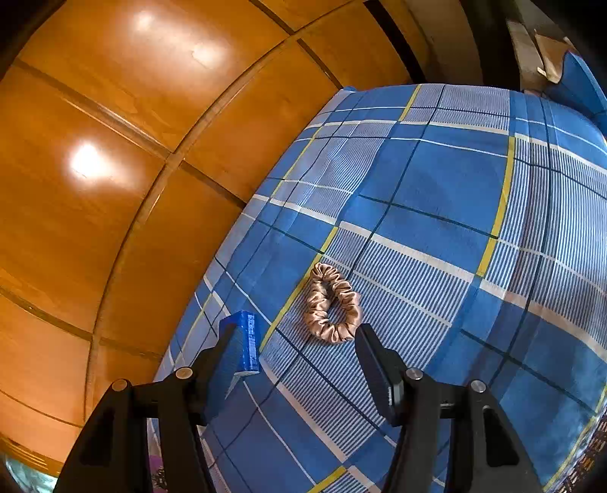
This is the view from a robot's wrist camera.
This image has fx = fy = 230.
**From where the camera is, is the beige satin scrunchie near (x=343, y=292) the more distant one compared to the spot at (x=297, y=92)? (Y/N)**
N

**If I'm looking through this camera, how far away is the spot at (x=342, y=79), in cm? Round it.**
44

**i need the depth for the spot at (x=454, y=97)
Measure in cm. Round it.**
20

